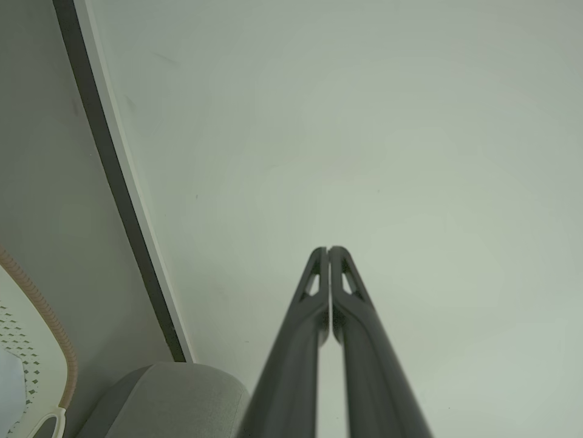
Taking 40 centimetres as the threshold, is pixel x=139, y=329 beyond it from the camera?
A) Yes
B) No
A

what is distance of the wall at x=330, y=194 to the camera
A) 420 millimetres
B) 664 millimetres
B

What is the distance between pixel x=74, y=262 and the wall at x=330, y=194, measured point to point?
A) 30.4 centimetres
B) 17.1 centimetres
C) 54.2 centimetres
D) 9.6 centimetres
C

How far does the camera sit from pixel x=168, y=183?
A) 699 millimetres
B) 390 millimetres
A

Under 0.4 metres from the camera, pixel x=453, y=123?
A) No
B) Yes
A

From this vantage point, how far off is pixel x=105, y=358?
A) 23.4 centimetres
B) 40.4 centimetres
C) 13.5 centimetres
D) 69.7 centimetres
D

